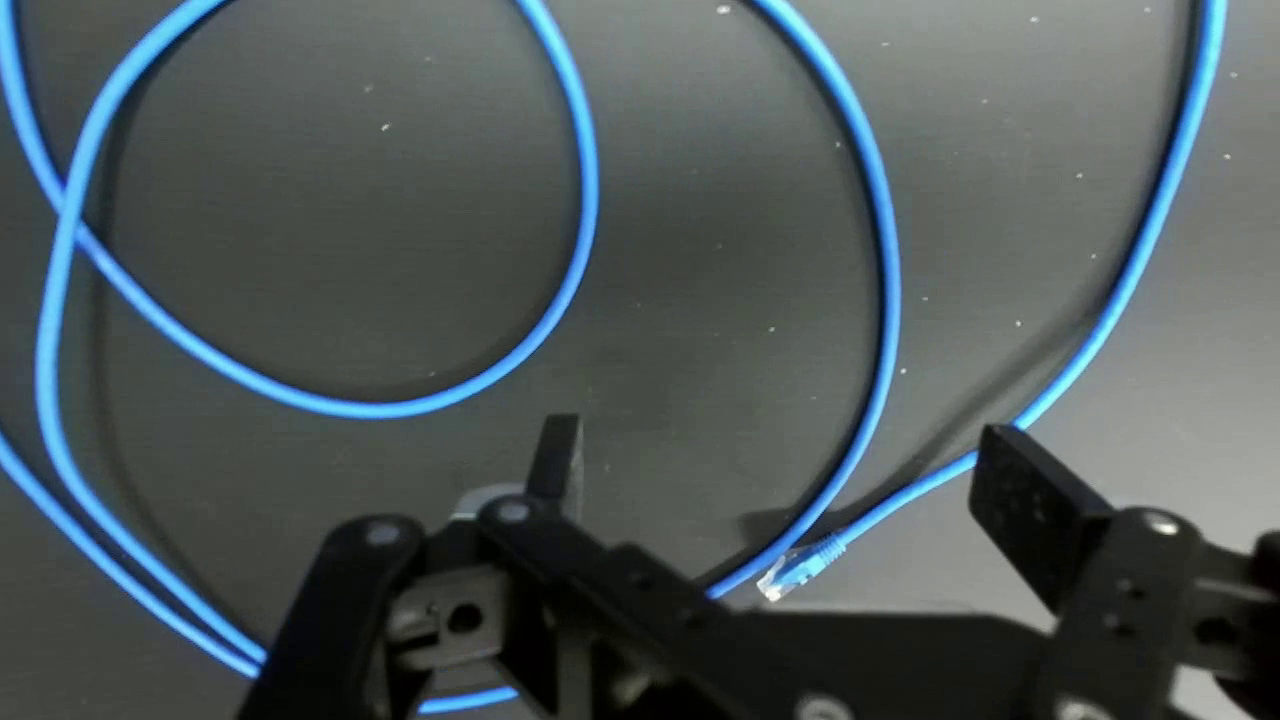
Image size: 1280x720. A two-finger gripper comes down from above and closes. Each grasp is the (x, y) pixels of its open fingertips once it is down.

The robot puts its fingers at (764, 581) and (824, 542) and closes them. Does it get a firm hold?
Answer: No

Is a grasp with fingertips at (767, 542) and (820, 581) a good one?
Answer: Yes

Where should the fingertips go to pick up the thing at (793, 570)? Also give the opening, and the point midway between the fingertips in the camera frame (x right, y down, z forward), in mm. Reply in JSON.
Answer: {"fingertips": [[809, 513], [858, 564]], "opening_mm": 38, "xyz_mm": [85, 79, 329]}

